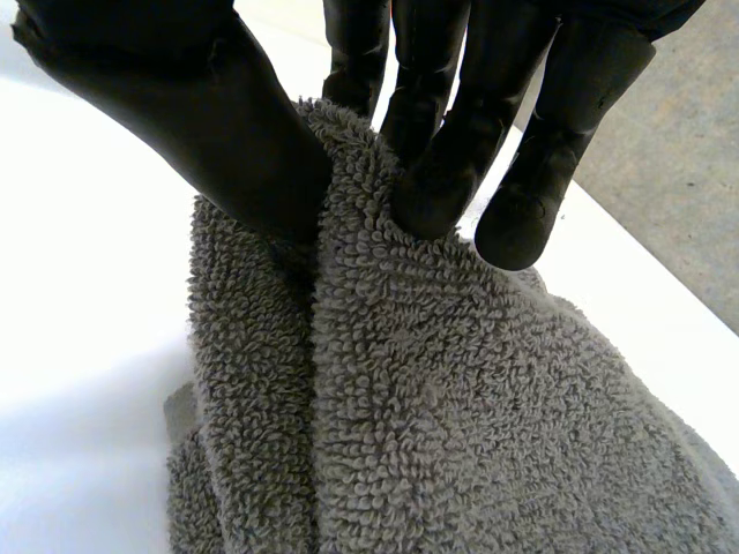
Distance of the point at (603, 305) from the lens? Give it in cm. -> The camera is separated from the point at (603, 305) by 45.5 centimetres.
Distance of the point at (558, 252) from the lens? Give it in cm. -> The camera is separated from the point at (558, 252) by 50.0 centimetres.
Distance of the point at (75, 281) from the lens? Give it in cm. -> The camera is separated from the point at (75, 281) by 23.3 centimetres.
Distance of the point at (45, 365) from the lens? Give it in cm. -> The camera is separated from the point at (45, 365) by 20.0 centimetres.
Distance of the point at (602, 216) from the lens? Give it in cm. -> The camera is separated from the point at (602, 216) by 67.6 centimetres.
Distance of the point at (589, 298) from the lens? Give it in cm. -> The camera is separated from the point at (589, 298) by 45.4 centimetres.
